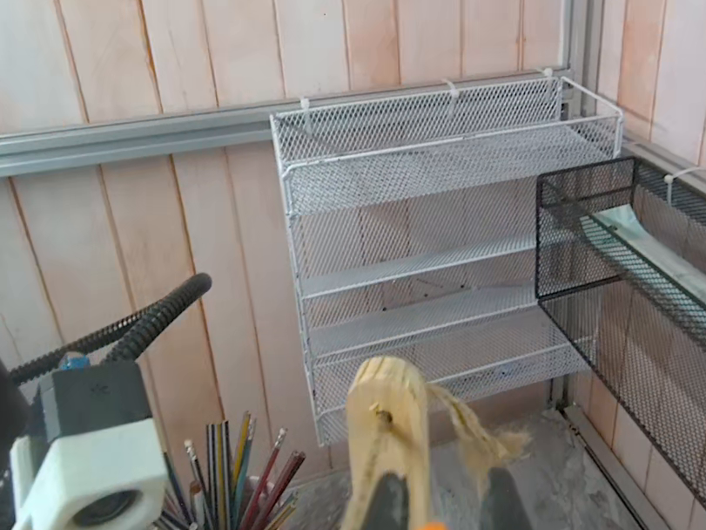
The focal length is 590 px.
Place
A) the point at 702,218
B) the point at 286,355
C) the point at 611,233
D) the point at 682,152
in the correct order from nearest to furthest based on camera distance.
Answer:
the point at 611,233 → the point at 702,218 → the point at 682,152 → the point at 286,355

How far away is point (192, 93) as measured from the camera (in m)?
0.567

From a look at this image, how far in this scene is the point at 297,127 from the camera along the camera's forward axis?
563 millimetres

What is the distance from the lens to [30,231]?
23.59 inches

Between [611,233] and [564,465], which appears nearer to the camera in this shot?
[611,233]

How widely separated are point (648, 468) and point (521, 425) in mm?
170

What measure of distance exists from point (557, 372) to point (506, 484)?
618 mm

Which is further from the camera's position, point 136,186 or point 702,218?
point 136,186

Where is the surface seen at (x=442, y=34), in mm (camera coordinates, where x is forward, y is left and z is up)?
(576, -93, 223)

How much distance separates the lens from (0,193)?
0.580m

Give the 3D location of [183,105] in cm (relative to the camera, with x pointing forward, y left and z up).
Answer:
(57.0, 15.6, 14.3)

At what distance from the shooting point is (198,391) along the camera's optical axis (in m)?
0.708

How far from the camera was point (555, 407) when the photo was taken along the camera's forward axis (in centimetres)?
79.7

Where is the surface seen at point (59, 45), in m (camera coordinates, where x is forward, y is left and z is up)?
(0.533, 0.249, 0.180)

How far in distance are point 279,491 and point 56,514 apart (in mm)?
426

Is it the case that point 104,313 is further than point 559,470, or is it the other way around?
point 559,470

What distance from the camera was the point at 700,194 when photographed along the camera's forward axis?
450mm

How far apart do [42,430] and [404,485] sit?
0.150 m

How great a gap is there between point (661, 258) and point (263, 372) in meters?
0.460

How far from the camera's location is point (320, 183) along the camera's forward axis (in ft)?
1.633

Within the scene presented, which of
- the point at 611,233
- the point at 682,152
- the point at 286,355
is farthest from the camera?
the point at 286,355

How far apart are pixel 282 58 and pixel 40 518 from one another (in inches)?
17.54

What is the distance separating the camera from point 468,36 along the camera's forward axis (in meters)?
0.580
